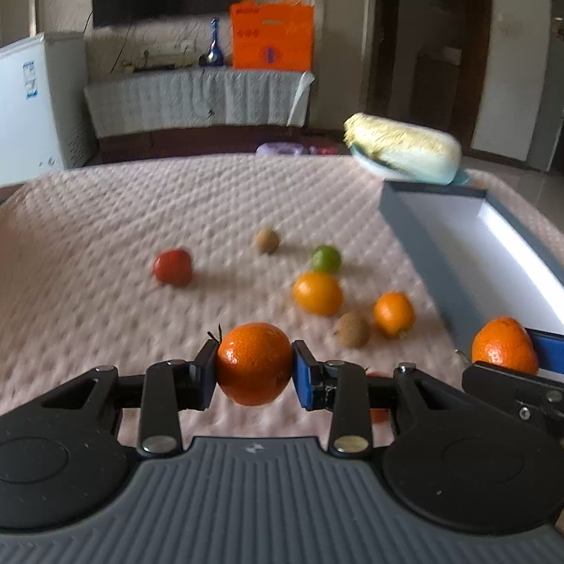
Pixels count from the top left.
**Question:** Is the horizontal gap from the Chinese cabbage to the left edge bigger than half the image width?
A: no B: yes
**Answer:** B

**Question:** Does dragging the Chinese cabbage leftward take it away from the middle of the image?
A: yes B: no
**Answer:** B

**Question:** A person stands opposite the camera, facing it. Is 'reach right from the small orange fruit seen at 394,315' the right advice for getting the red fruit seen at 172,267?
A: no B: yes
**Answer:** B

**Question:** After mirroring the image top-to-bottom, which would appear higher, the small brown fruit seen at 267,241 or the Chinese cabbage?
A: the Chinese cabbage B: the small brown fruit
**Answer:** B

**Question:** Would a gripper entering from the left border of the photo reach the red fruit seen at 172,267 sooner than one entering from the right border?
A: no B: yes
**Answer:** B

